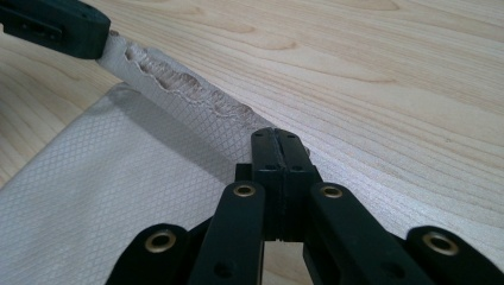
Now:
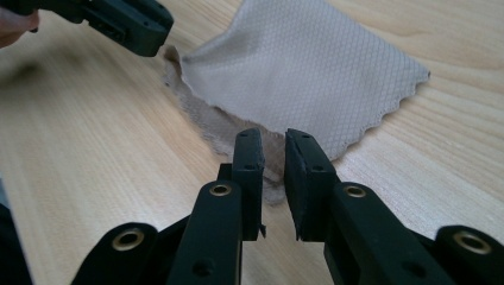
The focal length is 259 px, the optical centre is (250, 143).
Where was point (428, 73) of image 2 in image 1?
hidden
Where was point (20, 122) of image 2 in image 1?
out of view
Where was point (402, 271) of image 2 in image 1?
on the gripper
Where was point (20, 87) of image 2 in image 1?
out of view
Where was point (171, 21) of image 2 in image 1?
moved
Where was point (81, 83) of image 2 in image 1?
out of view
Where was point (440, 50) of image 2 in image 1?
hidden
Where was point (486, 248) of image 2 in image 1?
on the gripper
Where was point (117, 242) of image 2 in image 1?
on the gripper
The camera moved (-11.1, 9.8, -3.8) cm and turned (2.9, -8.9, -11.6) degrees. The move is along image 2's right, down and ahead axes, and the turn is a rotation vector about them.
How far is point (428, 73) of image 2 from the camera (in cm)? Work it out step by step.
In image 1: hidden, so can't triangulate
Depth ~ 15.4 cm
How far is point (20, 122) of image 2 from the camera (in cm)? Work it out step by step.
In image 1: out of view, so can't triangulate
Depth ~ 19.1 cm
